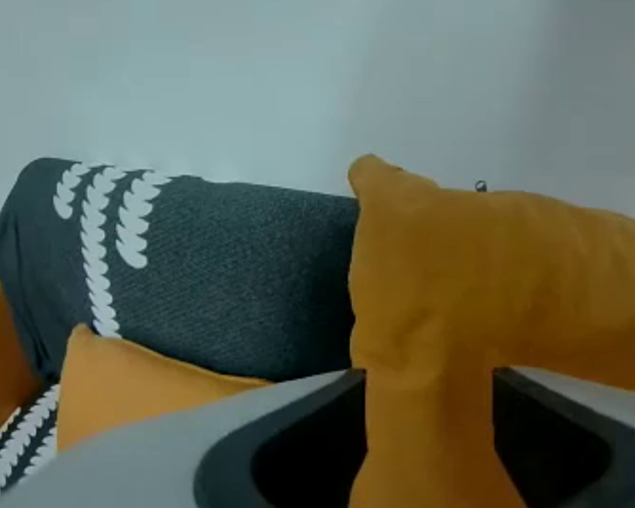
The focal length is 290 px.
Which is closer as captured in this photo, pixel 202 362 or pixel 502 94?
pixel 502 94

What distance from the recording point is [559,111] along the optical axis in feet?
0.647

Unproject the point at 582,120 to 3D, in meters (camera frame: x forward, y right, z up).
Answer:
(0.192, 0.264, 0.144)

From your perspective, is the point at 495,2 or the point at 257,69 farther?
the point at 257,69

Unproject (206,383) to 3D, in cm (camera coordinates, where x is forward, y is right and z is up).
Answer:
(29.1, -11.6, -12.6)

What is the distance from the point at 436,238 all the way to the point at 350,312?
6.38 inches

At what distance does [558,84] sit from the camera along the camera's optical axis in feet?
0.610

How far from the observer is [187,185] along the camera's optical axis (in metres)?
0.320

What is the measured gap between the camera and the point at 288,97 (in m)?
0.275

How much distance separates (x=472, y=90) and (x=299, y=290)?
257mm

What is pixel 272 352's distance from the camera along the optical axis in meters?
0.308

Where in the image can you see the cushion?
[567, 305]

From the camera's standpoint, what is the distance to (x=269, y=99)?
0.281m

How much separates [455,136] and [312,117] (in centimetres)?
14.4

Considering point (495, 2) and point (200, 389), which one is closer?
point (495, 2)

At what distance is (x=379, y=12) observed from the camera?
21.2 cm

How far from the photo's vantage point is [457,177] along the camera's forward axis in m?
0.266

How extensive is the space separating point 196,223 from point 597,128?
439 mm
